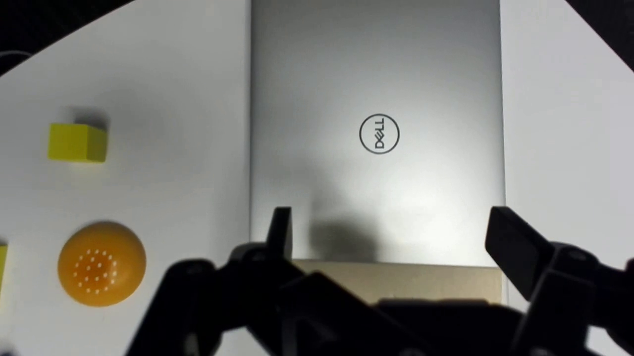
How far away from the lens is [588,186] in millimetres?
341

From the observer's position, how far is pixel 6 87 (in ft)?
1.031

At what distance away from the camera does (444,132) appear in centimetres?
31.4

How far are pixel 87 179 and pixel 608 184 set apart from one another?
473 millimetres

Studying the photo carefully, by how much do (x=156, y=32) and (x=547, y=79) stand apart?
1.179 ft

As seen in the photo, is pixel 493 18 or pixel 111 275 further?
pixel 493 18

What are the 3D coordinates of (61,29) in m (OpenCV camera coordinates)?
(-0.225, -0.131, 0.318)

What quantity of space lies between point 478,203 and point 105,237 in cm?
31.6

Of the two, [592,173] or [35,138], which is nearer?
[35,138]

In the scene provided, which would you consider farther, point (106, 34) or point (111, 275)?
point (106, 34)

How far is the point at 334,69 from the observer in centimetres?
31.6

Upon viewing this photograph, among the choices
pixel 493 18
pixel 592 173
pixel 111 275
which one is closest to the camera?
pixel 111 275

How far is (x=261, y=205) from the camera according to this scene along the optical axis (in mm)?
310

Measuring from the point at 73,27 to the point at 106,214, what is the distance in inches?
6.56

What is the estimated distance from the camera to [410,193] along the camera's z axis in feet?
1.026

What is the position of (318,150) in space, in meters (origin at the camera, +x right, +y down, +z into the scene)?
(0.000, -0.025, 0.314)

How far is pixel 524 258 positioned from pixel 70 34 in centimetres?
38.0

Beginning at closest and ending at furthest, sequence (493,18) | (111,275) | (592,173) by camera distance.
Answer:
1. (111,275)
2. (493,18)
3. (592,173)

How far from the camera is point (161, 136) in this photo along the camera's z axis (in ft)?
1.044

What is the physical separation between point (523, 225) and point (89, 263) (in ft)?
1.024

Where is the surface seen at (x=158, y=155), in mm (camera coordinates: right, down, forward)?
(-140, -21, 318)

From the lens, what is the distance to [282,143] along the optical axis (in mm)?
312

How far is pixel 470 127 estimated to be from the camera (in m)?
0.314
